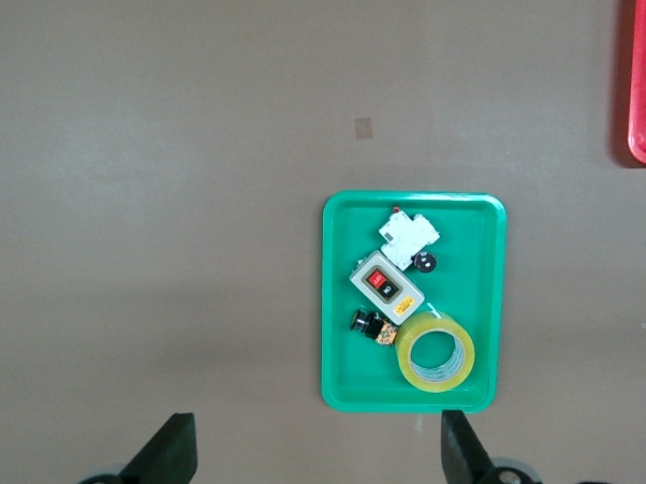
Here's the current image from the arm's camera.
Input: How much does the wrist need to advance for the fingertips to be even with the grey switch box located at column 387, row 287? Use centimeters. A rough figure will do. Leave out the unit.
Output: 42
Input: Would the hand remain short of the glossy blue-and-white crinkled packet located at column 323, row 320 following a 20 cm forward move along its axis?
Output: Not found.
